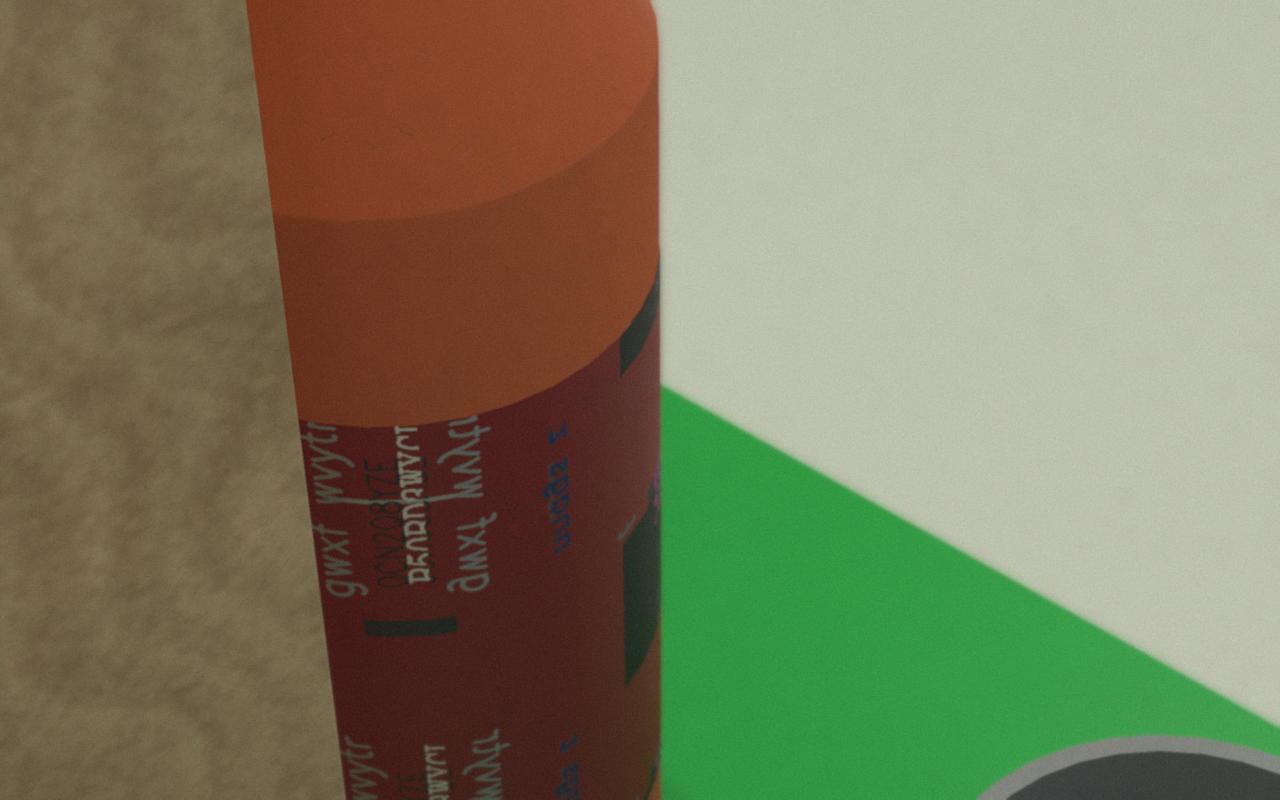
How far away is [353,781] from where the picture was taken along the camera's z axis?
1.380 feet

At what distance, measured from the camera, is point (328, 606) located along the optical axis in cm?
39.4

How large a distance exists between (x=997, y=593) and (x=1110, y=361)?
1199 millimetres

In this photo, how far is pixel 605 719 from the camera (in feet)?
1.410

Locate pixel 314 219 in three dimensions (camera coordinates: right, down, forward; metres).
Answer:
(-0.041, -0.023, 0.344)

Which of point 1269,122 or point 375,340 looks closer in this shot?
point 375,340

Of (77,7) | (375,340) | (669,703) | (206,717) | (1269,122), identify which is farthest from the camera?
(1269,122)

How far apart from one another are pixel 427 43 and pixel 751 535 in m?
0.240

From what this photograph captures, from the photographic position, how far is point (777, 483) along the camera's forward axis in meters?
0.573

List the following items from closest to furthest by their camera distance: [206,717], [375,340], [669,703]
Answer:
[206,717] → [375,340] → [669,703]

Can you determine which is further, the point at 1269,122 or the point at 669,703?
the point at 1269,122

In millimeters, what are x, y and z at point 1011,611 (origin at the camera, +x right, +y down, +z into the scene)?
(74, 42, 546)

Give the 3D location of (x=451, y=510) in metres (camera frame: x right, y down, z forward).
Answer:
(-0.026, 0.015, 0.380)

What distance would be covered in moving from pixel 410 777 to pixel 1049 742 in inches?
6.02

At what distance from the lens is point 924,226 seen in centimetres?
182.4

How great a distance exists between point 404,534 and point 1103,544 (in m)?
1.266

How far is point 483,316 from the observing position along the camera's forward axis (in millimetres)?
359

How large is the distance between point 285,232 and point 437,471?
1.77 inches

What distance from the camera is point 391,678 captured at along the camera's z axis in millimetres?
403

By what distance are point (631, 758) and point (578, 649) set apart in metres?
0.039

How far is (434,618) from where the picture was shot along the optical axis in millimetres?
394

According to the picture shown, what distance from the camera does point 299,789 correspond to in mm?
339

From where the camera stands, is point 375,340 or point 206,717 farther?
point 375,340
